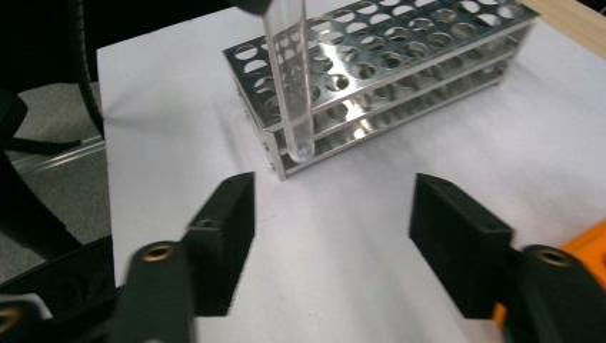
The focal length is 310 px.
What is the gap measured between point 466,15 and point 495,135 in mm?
107

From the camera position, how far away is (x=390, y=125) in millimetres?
284

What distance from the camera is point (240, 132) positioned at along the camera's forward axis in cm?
31.2

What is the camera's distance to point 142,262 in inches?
2.54

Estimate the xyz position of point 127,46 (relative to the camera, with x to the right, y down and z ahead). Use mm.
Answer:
(-231, -165, 408)

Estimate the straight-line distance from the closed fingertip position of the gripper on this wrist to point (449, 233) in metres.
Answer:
0.043

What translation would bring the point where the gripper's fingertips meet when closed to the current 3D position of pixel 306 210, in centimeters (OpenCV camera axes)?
(-0.6, 2.6, 14.6)

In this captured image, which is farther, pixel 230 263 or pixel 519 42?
pixel 519 42

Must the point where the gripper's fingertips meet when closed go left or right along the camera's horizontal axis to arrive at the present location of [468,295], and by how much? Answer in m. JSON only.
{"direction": "right", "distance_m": 0.032}

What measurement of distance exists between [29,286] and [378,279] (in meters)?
0.491

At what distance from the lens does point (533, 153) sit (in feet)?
0.869

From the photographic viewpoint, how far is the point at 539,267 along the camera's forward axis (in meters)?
0.062

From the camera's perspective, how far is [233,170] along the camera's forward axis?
28.8 cm

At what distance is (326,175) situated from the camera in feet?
0.902

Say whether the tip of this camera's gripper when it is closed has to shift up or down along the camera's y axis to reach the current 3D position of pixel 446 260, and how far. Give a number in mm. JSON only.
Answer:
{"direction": "down", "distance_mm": 19}

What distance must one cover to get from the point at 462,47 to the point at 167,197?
27.6 centimetres

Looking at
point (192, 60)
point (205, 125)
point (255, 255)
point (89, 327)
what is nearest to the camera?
point (89, 327)

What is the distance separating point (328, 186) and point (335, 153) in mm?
31

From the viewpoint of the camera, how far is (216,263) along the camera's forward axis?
0.074 metres

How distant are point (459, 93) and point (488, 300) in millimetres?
264

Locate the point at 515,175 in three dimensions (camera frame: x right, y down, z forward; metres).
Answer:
(0.176, 0.003, 0.256)

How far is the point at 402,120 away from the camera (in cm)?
28.6

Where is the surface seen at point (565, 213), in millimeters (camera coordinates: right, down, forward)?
(199, 32, 234)

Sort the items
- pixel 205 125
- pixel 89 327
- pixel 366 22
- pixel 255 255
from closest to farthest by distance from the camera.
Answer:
pixel 89 327 < pixel 255 255 < pixel 366 22 < pixel 205 125

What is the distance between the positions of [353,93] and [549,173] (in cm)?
17.8

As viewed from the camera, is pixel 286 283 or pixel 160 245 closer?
pixel 160 245

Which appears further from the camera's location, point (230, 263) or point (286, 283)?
point (286, 283)
